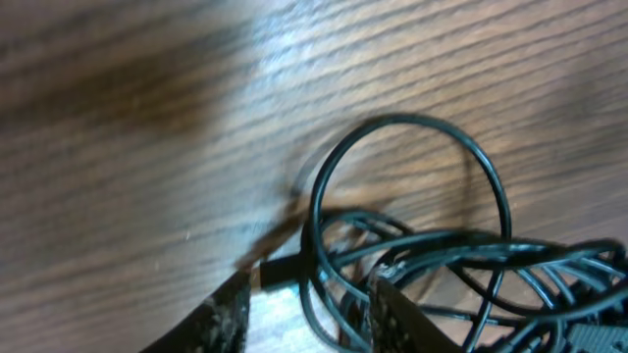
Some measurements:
Input: What's the depth of pixel x=417, y=243 in this frame? Round it.
Output: 15 centimetres
Input: Depth estimate for pixel x=384, y=322, please. Round it.
Output: 8 centimetres
Input: Which one is deeper in the image, pixel x=424, y=70 or pixel x=240, y=25?
Output: Pixel x=424, y=70
Input: Is pixel x=233, y=158 nearer to the point the photo was taken from than pixel x=501, y=155? Write 1 for yes and 0 for no.
Output: 1
